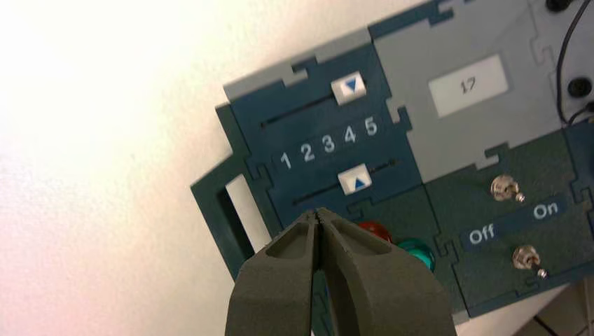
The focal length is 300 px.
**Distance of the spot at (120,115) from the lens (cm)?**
Approximately 28.0cm.

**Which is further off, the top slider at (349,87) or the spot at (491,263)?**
The spot at (491,263).

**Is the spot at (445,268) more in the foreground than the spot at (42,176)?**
Yes

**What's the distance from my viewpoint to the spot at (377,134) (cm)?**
Close to 19.9cm.

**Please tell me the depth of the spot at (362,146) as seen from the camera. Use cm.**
20.0cm or so.

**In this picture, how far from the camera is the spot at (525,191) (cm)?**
20.6cm.

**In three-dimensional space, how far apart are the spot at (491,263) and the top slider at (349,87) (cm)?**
It comes to 16.0cm.

